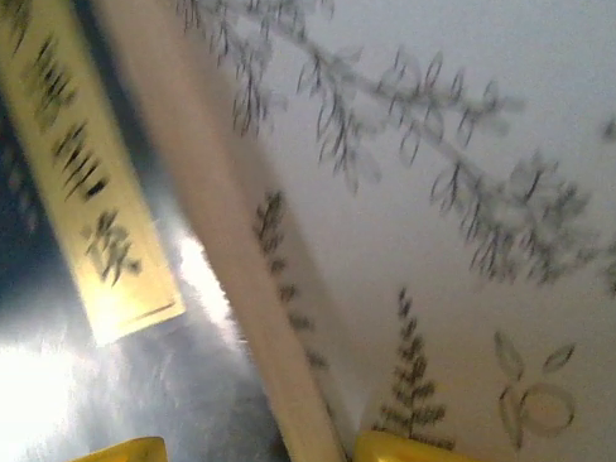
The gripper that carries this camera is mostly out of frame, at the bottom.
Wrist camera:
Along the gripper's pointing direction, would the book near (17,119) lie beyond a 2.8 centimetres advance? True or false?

True

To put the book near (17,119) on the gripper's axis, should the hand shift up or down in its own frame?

Up

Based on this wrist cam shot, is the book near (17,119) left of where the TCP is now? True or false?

True

